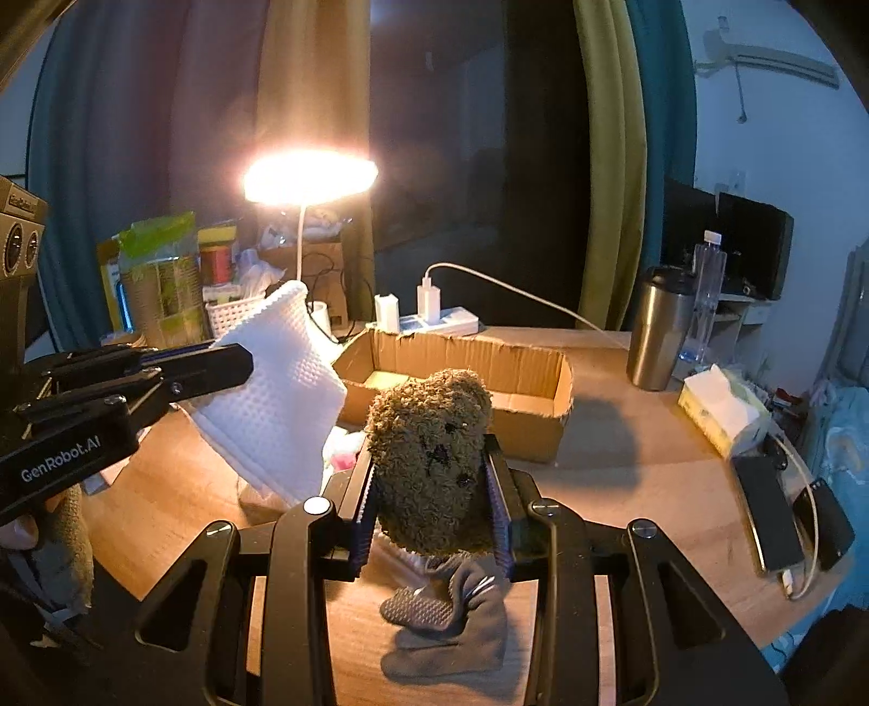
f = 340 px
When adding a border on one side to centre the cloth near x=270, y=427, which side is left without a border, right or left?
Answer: Right.
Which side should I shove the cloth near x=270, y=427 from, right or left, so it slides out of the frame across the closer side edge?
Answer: Right.
